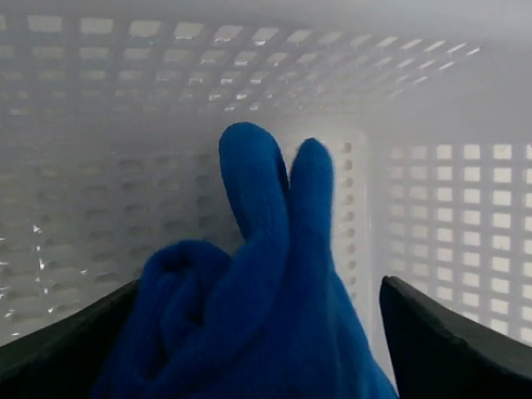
How much lateral travel brings the tool tip in line with the white basket at [501, 215]? A rough figure will do. Answer in a sentence.
With respect to the gripper tips, the lateral displacement of the white basket at [501, 215] is 10 cm to the right.
depth from camera for the blue towel at [241, 367]
A rough figure will do. Answer in a sentence.
From the lens, the blue towel at [241, 367] is about 9 cm away.
So how far away from us is the white basket at [501, 215] in this picture? A rough figure will do. Answer in a sentence.
The z-distance from the camera to the white basket at [501, 215] is 19 cm.
